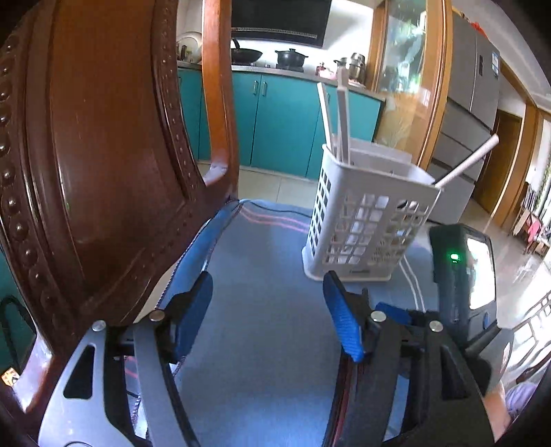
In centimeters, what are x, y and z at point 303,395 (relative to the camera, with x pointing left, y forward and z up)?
(-3.4, 13.9, -15.4)

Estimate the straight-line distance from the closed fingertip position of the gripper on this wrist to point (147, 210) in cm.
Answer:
10.1

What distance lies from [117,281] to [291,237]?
0.246 metres

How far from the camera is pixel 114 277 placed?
11.2 cm

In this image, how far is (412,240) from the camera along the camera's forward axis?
219 mm

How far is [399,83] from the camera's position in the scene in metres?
0.913

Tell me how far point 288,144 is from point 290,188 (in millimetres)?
321

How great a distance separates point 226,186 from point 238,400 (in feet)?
0.815

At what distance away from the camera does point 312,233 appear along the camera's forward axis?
260 millimetres

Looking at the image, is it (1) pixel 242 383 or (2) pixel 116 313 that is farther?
(1) pixel 242 383

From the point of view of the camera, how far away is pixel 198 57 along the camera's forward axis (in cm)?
112.3

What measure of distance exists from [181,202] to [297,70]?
163.9 cm

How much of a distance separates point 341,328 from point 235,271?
6.89 inches

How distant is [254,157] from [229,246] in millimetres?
1360

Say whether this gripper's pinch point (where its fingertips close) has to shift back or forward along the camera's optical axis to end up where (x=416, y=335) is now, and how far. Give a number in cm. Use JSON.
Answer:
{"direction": "back", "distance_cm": 6.7}

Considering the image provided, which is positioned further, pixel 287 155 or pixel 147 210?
pixel 287 155

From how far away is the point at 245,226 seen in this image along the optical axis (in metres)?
0.305

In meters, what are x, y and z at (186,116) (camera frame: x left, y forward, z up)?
(0.504, 1.169, 0.676)

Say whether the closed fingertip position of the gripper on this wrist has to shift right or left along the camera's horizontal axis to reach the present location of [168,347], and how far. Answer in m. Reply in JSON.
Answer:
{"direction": "left", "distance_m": 0.034}

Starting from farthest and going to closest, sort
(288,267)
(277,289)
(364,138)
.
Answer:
(364,138)
(288,267)
(277,289)

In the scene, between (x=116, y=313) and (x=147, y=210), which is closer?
(x=116, y=313)

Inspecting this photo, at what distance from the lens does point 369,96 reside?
1.126m

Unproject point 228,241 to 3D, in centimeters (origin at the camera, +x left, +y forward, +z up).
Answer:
(4.7, 27.0, -2.5)

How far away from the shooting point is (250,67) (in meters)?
1.130

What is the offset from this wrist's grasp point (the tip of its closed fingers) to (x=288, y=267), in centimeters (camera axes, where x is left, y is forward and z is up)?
(-2.9, 13.9, -2.4)

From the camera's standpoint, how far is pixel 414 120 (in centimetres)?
78.5

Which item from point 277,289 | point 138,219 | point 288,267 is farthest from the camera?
point 288,267
